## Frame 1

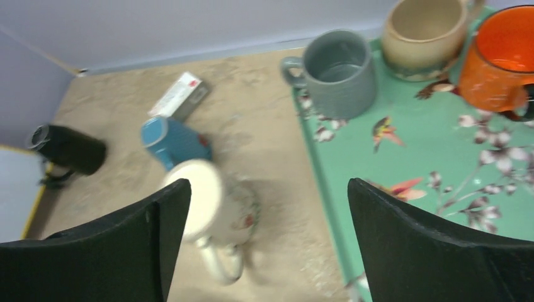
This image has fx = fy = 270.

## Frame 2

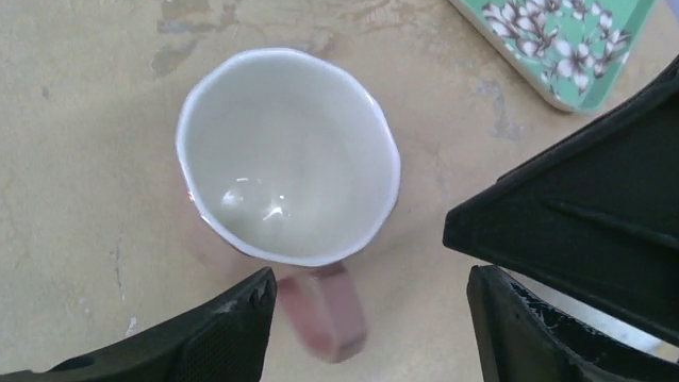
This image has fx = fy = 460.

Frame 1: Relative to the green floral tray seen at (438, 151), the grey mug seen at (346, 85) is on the left in the image.
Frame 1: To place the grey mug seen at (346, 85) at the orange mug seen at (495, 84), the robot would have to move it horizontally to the right in the image.
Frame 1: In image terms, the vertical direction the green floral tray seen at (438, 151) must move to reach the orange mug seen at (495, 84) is up.
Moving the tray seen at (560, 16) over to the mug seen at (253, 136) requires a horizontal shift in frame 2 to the left.
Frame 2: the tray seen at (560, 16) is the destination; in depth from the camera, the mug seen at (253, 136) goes farther
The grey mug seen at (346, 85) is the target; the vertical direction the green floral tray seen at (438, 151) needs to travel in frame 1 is up.
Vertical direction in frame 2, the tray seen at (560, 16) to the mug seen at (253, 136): down.
